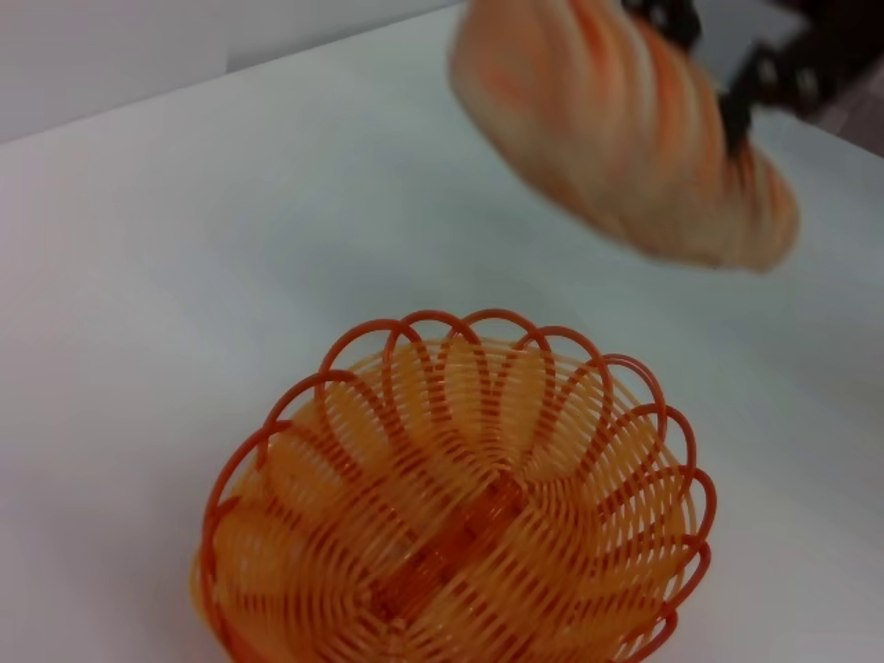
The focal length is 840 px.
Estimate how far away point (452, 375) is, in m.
0.310
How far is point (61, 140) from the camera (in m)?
0.418
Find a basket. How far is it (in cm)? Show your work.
Pixel: (457, 496)
Endpoints: (214, 486), (713, 486)
Size in the image = 713 − 214 = 499 px
True size ≈ 15.7 cm
Distance from the camera = focal length × true size ÷ size in the image = 840 × 15.7 ÷ 499 = 26.4 cm
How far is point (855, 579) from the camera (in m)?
0.323
